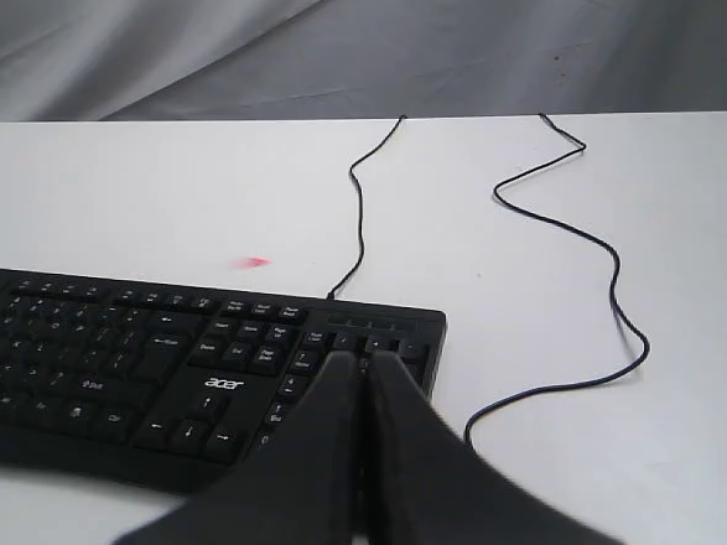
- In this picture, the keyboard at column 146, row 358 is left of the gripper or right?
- left
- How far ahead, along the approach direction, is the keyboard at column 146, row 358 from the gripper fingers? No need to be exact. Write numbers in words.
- twenty-two centimetres
